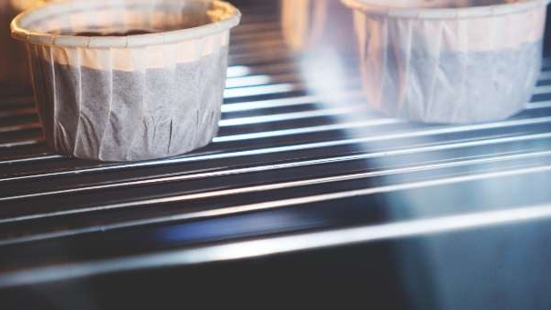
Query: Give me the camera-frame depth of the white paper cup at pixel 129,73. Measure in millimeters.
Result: 319 mm
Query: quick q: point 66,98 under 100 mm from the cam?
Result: No
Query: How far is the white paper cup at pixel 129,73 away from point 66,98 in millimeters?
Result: 23 mm
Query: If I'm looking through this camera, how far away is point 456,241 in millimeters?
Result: 291 mm
